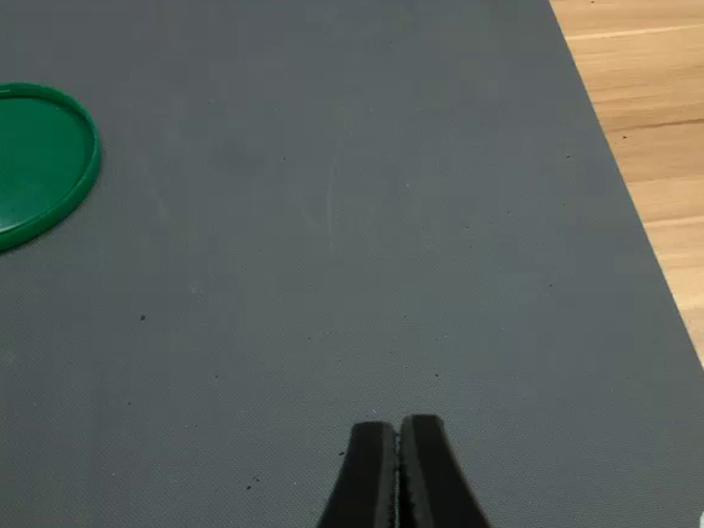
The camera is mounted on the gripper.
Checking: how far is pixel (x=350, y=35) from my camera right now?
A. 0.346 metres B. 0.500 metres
A. 0.346 metres
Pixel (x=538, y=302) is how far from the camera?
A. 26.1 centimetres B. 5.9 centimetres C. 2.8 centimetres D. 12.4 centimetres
A. 26.1 centimetres
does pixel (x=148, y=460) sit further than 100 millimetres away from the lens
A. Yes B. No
A. Yes
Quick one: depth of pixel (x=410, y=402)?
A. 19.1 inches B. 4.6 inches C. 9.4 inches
C. 9.4 inches
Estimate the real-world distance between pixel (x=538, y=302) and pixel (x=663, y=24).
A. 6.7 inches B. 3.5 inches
A. 6.7 inches
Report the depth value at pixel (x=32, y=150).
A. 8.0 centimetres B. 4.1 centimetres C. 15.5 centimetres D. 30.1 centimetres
D. 30.1 centimetres
